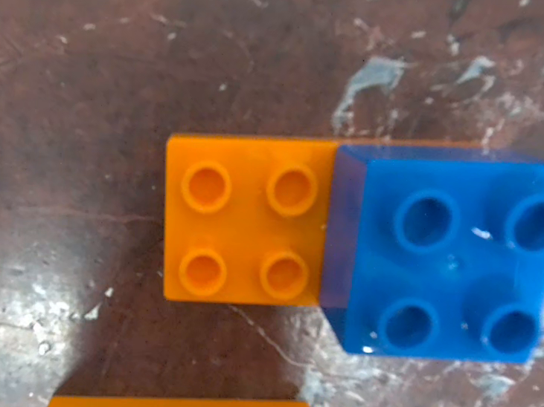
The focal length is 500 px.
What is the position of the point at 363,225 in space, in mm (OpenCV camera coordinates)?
(14, 4, 85)

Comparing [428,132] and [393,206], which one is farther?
[428,132]

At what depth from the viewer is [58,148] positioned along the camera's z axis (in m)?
0.102

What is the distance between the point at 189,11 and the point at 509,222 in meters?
0.066

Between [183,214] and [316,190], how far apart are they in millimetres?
26

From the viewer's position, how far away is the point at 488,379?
12.9 centimetres

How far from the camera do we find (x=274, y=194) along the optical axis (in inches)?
3.89

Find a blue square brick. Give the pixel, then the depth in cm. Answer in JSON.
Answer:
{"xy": [371, 247], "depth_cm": 8.6}

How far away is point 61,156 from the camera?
0.102m

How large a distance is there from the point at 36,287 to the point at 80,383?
2.6 centimetres

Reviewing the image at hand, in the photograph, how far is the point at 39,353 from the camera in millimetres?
111

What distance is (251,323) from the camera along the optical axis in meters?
0.117

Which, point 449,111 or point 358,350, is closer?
point 358,350

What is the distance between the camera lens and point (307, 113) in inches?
4.29

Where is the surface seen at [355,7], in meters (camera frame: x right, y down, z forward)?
(0.014, -0.035, 0.106)

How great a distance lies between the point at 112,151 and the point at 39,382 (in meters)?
0.057

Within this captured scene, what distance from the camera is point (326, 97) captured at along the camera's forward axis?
0.109 metres
